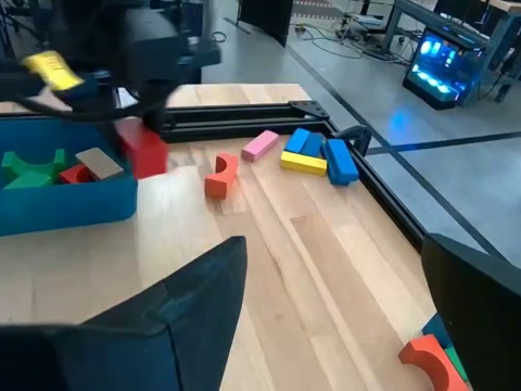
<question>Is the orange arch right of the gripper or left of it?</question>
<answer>left</answer>
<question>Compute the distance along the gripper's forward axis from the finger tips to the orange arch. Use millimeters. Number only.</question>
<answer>345</answer>
